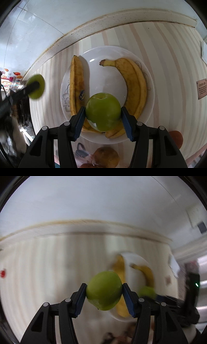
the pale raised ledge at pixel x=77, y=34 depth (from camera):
201 millimeters
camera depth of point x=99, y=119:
99 millimeters
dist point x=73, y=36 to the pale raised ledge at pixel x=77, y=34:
13 millimeters
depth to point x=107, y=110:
99 millimeters
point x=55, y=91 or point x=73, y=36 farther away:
Point x=55, y=91
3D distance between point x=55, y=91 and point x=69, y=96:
124 millimeters
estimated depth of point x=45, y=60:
282 millimeters
